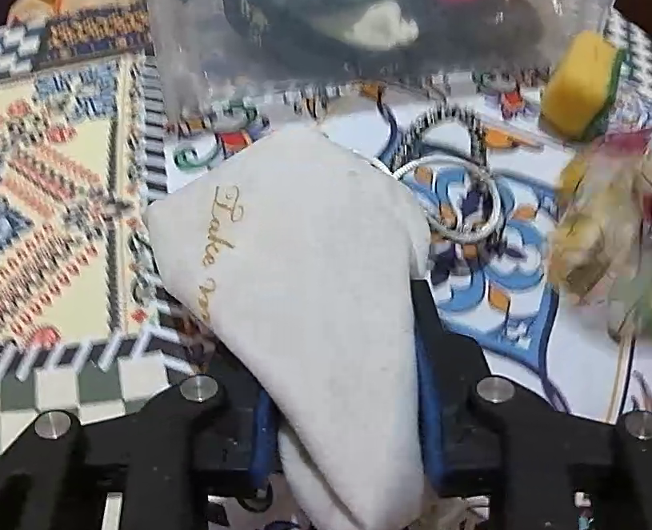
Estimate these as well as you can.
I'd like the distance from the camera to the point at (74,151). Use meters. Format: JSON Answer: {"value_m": 0.20}
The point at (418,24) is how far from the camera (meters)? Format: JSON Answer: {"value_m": 0.20}
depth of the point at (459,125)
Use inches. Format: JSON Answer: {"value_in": 8}
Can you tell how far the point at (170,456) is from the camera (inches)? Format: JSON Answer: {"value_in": 3}
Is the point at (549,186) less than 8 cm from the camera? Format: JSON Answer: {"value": false}
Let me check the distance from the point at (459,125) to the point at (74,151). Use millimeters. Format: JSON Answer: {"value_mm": 177}
